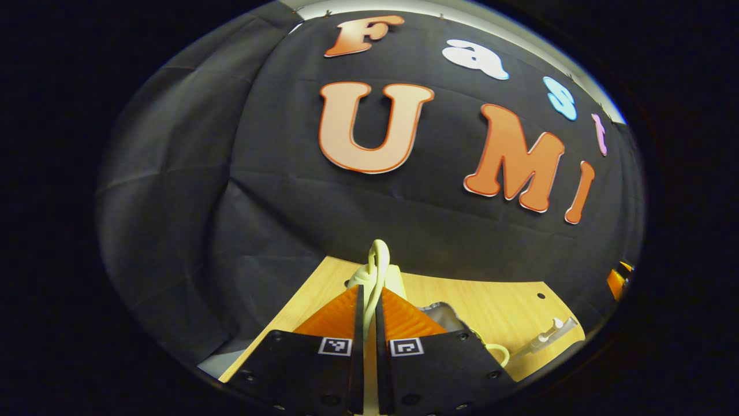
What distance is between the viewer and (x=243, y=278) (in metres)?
0.45

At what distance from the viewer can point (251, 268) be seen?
459 mm
